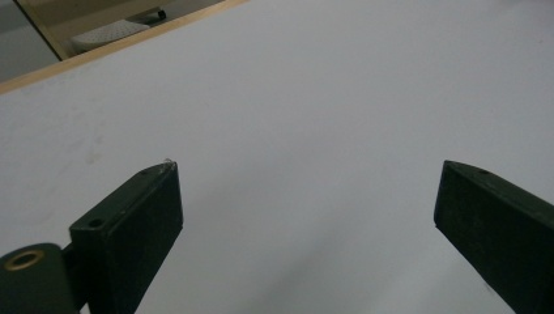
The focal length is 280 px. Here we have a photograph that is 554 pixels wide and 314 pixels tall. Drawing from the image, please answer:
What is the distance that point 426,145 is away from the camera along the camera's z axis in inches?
8.07

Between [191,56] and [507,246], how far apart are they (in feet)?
1.102

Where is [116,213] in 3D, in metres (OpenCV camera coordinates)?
(-0.038, 0.013, 0.066)

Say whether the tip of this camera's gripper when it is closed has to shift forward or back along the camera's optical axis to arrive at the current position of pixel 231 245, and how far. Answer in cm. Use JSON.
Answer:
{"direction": "forward", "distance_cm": 5.8}

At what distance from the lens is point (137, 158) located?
0.751 feet

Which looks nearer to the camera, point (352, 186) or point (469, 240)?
point (469, 240)

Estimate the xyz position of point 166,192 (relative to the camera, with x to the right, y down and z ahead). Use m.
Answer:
(-0.034, 0.011, 0.086)

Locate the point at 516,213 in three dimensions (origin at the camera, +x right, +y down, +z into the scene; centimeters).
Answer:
(5.6, 1.3, 6.6)

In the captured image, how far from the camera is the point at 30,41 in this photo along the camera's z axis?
106.7 cm

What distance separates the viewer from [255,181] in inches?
7.91

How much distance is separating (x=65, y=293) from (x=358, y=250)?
141mm

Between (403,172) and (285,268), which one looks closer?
(285,268)

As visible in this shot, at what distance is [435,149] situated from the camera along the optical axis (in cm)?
20.2

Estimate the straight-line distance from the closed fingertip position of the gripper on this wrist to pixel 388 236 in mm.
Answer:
84

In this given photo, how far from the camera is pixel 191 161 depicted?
22.0cm

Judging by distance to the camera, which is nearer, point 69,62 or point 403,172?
point 403,172

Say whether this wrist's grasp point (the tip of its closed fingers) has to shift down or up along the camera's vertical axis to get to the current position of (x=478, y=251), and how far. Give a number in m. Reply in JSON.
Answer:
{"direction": "down", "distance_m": 0.019}

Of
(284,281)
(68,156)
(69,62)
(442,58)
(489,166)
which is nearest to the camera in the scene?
(284,281)

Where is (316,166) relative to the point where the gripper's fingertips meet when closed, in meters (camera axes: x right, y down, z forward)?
(0.019, 0.000, 0.090)

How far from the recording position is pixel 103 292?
0.062 metres

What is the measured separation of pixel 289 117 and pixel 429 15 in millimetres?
237

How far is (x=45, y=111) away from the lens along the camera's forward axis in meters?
0.288

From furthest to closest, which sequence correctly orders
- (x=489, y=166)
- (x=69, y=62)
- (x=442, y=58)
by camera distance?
1. (x=69, y=62)
2. (x=442, y=58)
3. (x=489, y=166)

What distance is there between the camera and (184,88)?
0.948ft

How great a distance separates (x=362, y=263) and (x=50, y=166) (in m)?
0.254

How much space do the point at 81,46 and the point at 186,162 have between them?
1.751m

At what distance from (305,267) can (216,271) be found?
0.166 feet
